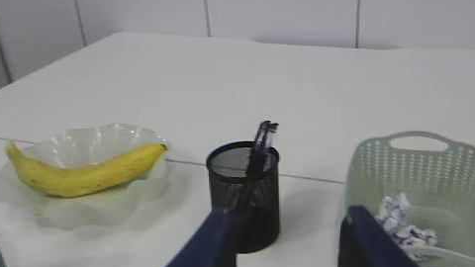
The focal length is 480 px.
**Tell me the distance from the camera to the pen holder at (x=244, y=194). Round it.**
0.52 m.

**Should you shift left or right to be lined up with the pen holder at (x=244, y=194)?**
Left.

